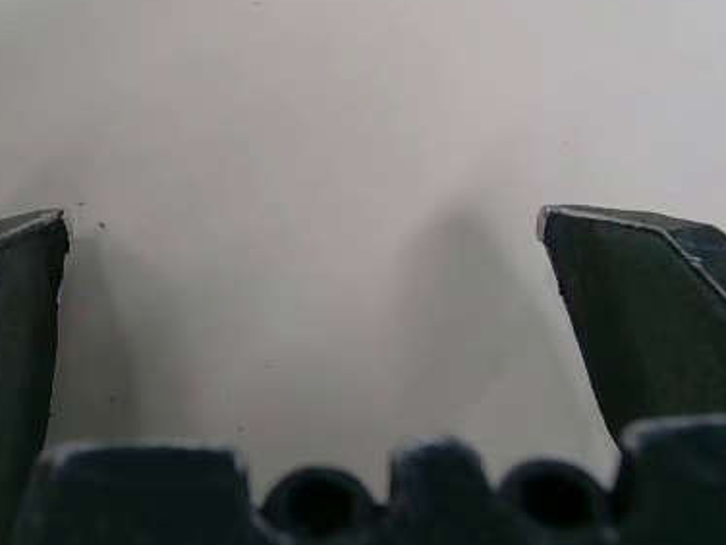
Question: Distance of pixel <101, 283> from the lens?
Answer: 105 mm

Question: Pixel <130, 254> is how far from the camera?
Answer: 109 mm

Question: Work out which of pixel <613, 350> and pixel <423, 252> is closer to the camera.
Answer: pixel <613, 350>

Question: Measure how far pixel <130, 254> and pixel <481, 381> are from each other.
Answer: 53 mm

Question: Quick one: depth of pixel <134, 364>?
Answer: 99 mm

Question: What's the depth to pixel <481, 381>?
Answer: 110 mm

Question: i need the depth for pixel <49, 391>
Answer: 84 mm

